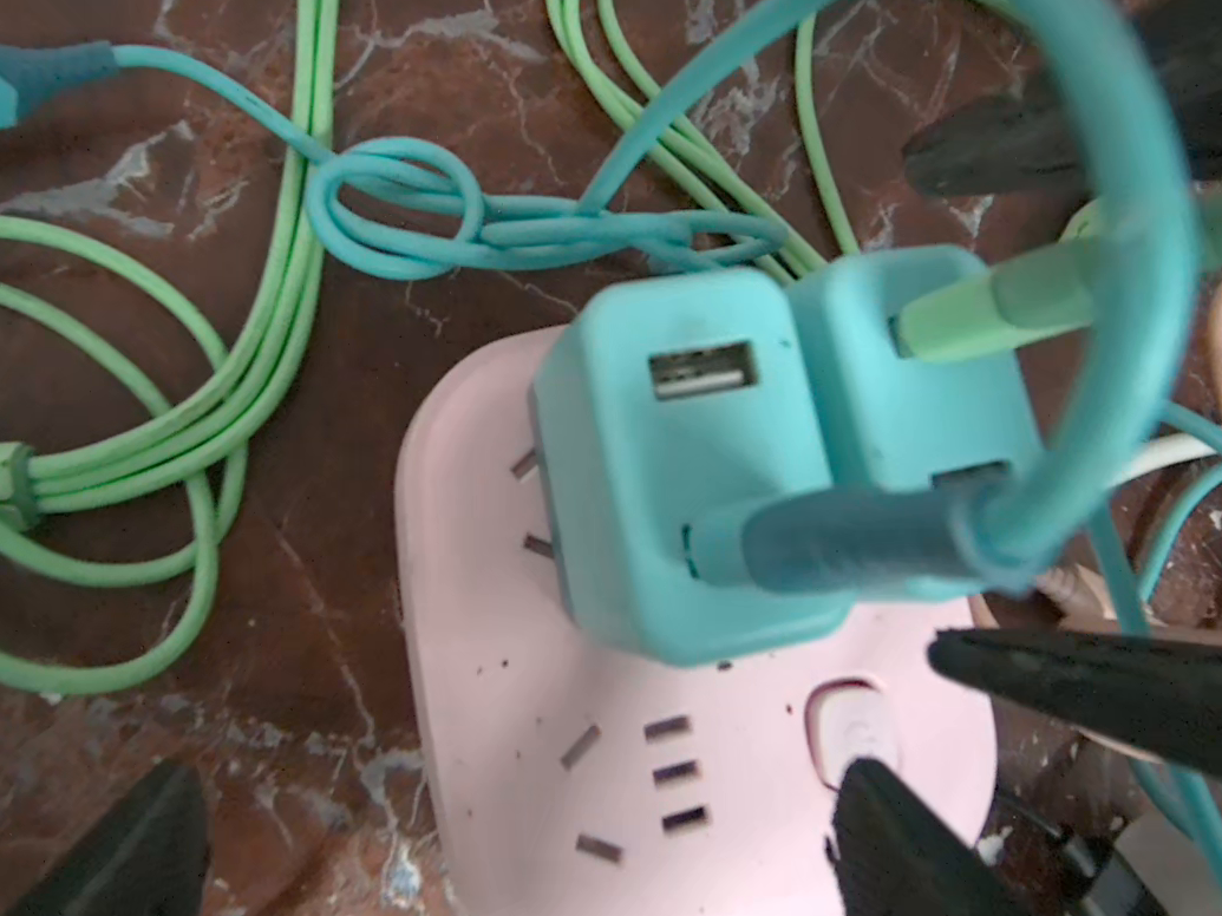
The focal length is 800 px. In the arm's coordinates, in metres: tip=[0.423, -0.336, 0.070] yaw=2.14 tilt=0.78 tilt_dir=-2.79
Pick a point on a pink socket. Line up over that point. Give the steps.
Pink socket: at (621, 826)
Where the gripper would land: (479, 772)
Offset right in the picture ~ 0.022 m
Offset up in the picture ~ -0.008 m
Picture right, in the arm's axes = (cos(yaw), sin(yaw)) = (cos(2.14), sin(2.14)) = (-0.539, 0.842)
Picture up, in the arm's axes = (-sin(yaw), cos(yaw)) = (-0.842, -0.539)
Move = offset right * picture right + offset up * picture up = 0.022 * (-0.539, 0.842) + (-0.008) * (-0.842, -0.539) = (-0.005, 0.023) m
Target = tip + move = (0.423, -0.336) + (-0.005, 0.023) = (0.418, -0.313) m
Distance to move = sqrt((-0.005)**2 + 0.023**2) = 0.024 m
Lined up already (within 0.02 m)? 0.024 >= 0.02, so no
